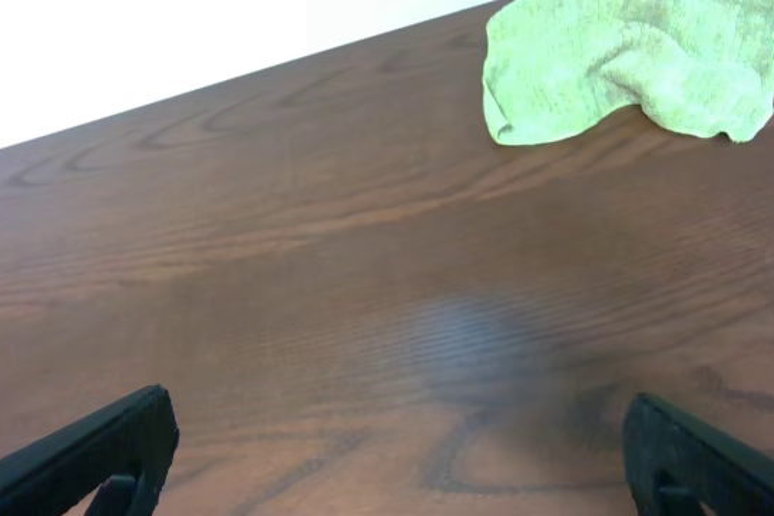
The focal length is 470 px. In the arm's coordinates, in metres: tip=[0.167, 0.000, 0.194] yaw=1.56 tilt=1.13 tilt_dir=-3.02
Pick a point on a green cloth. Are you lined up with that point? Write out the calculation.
Green cloth: at (588, 56)
Going straight down, the gripper lands: below the image
Gap right in the image ≈ 0.134 m
Gap up in the image ≈ 0.367 m
Image right, in the arm's axes = (cos(yaw), sin(yaw)) = (cos(1.56), sin(1.56)) = (0.011, 1.000)
Image up, in the arm's axes = (-sin(yaw), cos(yaw)) = (-1.000, 0.011)
Move = gap right · image right + gap up · image up = 0.134 · (0.011, 1.000) + 0.367 · (-1.000, 0.011) = (-0.366, 0.138) m
Target = tip + move = (0.167, 0.000) + (-0.366, 0.138) = (-0.199, 0.138) m
Distance to move = √((-0.366)² + 0.138²) = 0.391 m
Lined up (within 0.02 m)? 0.391 ≥ 0.02, so no
